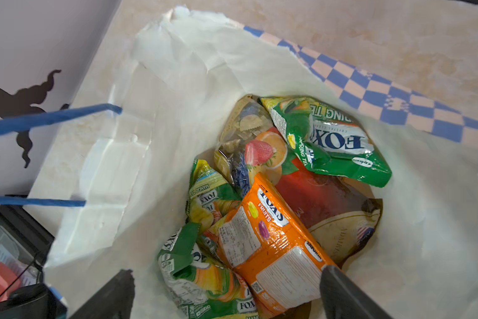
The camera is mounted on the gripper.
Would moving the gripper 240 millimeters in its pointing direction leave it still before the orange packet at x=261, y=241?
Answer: nope
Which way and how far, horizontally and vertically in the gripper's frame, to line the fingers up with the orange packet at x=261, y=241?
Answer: 3.5 centimeters right and 8.9 centimeters down
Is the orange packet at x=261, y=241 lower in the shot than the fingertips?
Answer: nope
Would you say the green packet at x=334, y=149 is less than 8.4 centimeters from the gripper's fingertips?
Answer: nope
